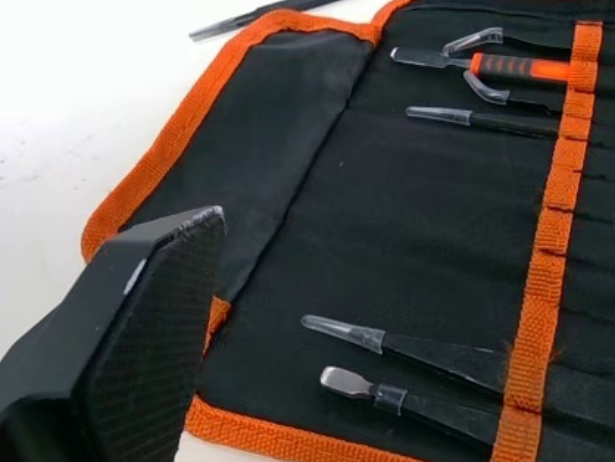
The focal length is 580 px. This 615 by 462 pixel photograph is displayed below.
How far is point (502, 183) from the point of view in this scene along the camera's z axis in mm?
192

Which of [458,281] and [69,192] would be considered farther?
[69,192]

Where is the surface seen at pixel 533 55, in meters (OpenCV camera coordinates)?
(0.093, -0.073, 0.225)

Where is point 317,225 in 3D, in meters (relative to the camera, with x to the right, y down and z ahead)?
(0.004, -0.002, 0.199)

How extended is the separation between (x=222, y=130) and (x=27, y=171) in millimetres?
90

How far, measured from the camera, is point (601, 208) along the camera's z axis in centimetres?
17.6

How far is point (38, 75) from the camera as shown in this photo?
0.293 meters

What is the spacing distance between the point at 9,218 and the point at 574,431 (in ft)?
0.700

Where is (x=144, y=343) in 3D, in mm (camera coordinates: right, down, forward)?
(-19, 13, 72)

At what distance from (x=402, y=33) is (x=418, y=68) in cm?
2.4

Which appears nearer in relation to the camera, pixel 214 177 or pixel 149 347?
pixel 149 347

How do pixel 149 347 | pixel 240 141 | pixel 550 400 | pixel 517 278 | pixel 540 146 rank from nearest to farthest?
pixel 149 347
pixel 550 400
pixel 517 278
pixel 540 146
pixel 240 141

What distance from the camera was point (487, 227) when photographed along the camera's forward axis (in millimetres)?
184

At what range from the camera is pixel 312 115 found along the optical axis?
22.9cm

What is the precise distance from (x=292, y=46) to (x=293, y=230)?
0.290ft

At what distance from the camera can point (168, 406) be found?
80mm

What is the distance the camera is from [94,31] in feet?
1.013

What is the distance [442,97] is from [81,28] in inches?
8.03

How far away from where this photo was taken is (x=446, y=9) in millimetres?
249

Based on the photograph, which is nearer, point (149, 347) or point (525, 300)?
point (149, 347)

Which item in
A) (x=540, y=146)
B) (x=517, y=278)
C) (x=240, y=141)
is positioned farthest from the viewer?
(x=240, y=141)

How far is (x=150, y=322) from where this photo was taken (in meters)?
0.073
